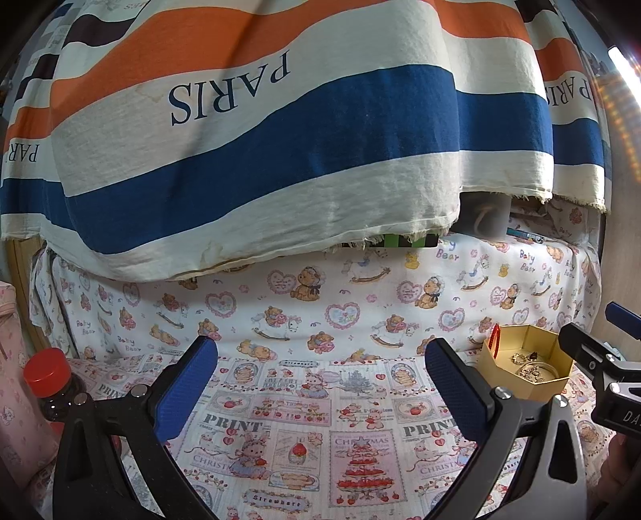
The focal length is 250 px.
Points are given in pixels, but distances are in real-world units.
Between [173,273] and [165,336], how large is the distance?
132 millimetres

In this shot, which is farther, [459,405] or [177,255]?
[177,255]

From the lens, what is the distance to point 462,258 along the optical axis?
0.23 metres

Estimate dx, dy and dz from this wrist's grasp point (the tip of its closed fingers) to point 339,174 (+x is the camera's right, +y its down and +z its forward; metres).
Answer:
(0.012, -0.091, 0.010)

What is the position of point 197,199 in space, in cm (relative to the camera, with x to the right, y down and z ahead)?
(-10.1, -5.6, 18.1)

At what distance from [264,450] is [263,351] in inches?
5.11

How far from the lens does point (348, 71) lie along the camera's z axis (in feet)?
0.41

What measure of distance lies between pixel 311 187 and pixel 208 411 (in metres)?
0.21

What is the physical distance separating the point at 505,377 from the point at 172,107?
0.37 meters

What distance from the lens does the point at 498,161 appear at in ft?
0.60

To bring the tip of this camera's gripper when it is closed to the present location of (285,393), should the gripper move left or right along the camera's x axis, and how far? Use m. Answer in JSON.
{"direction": "left", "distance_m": 0.033}

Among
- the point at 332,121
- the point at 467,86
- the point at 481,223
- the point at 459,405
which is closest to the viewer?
the point at 459,405

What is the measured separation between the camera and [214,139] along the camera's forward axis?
0.580 feet

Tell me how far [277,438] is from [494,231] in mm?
318

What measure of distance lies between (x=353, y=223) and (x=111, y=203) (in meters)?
0.20

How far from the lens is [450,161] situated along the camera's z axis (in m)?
0.13

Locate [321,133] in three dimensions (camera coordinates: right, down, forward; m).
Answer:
(0.001, -0.083, 0.136)

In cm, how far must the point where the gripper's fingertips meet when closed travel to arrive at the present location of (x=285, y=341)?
14.6

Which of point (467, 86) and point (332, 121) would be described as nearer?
point (332, 121)

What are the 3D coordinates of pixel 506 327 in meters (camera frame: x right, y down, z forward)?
(0.239, 0.077, 0.241)

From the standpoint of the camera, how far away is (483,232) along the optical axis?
0.25 metres

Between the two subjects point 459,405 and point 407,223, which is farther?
point 407,223

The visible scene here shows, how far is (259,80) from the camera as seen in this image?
159mm

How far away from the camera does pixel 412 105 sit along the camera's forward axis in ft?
0.39

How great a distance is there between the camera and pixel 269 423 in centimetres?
17.8

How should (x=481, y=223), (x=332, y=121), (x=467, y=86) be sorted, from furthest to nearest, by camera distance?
(x=481, y=223), (x=467, y=86), (x=332, y=121)

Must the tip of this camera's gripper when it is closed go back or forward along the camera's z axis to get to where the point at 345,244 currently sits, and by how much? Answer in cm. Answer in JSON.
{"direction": "forward", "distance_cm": 2.9}
